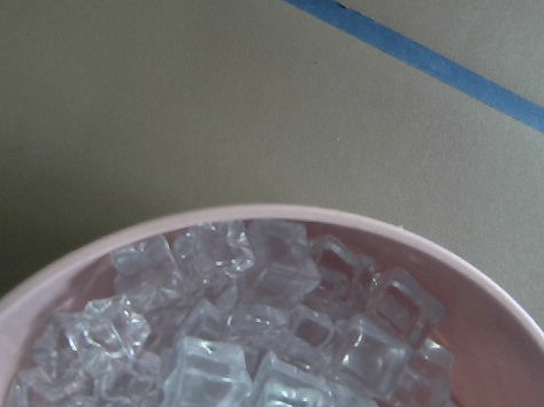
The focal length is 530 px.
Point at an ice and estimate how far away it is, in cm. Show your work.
Location: (400, 302)
Edges: (377, 283), (429, 328)
Apparent span = √((429 − 377)² + (328 − 283)²) = 69 px
Real span ≈ 2.5 cm
Depth = focal length × real span / apparent span = 530 × 2.5 / 69 = 19.2 cm
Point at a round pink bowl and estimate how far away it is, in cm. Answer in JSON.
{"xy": [513, 379], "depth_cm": 17.1}
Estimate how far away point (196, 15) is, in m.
0.225
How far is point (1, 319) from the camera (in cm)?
13.3
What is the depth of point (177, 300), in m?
0.179
